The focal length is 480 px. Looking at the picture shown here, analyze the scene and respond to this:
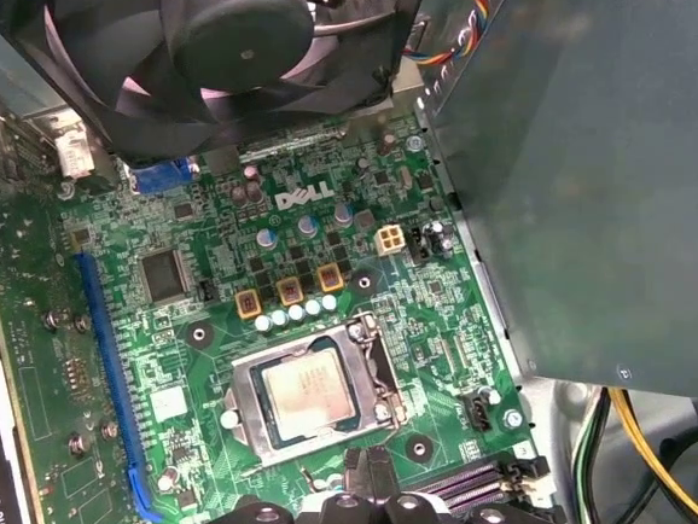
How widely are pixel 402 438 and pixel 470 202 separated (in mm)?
110

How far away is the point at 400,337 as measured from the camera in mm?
212

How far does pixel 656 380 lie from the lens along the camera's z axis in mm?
138

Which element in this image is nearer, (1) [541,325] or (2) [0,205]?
(2) [0,205]

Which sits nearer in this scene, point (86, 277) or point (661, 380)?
point (661, 380)

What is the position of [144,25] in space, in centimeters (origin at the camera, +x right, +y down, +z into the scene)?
(-5.0, -5.8, 11.5)

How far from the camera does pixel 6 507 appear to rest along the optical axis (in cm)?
12.2

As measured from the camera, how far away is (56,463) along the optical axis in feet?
0.44

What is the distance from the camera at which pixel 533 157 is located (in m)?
0.17

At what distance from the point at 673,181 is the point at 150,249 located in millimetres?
189

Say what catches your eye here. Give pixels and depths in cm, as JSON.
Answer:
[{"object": "motherboard", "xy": [192, 372], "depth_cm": 20.0}, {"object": "socket", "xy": [313, 395], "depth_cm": 19.8}]

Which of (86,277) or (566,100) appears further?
(86,277)

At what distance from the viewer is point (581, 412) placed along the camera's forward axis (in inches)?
8.74

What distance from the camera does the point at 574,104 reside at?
0.14m

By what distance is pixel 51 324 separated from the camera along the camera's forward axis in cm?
15.1

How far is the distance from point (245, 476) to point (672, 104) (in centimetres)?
19.0

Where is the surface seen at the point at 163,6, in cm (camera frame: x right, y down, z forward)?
(-4.4, -6.0, 11.1)

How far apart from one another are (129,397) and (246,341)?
53mm
